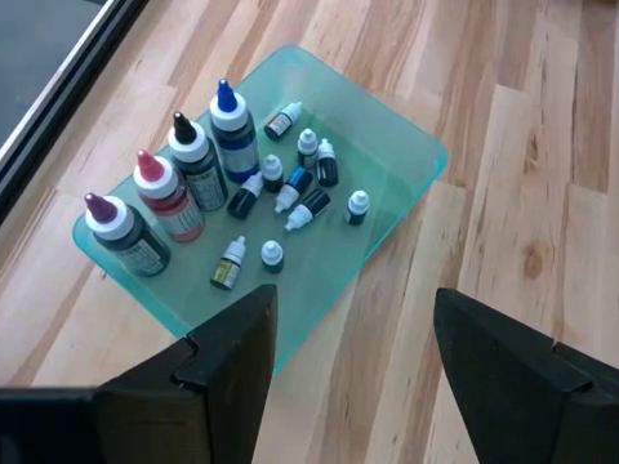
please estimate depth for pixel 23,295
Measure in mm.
359mm
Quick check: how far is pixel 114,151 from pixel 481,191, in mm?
365mm
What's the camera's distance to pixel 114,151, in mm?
416mm
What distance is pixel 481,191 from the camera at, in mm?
410mm
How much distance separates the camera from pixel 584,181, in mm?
418mm
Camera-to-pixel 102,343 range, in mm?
346mm
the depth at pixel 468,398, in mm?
87mm
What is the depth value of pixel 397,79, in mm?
462mm
